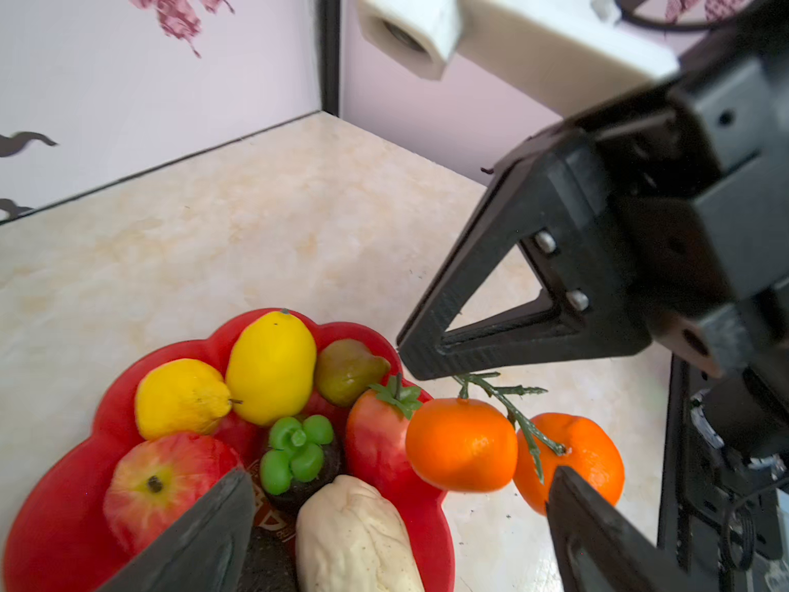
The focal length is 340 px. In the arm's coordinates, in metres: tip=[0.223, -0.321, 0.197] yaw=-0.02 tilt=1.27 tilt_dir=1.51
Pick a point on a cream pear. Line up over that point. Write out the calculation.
Cream pear: pixel (357, 539)
Going straight down, the gripper lands at: (366, 575)
Gap right in the image: about -0.006 m
Gap up in the image: about 0.014 m
Image right, in the arm's axes = (cos(yaw), sin(yaw)) = (cos(-0.02), sin(-0.02)) = (1.000, -0.020)
Image up, in the arm's axes = (-sin(yaw), cos(yaw)) = (0.020, 1.000)
Move = gap right * image right + gap up * image up = -0.006 * (1.000, -0.020) + 0.014 * (0.020, 1.000) = (-0.006, 0.014) m
Goal = tip + move = (0.223, -0.321) + (-0.006, 0.014) = (0.217, -0.307) m
Distance to move = sqrt((-0.006)^2 + 0.014^2) = 0.015 m
Lined up to begin with (within 0.02 m)? 0.015 < 0.02, so yes
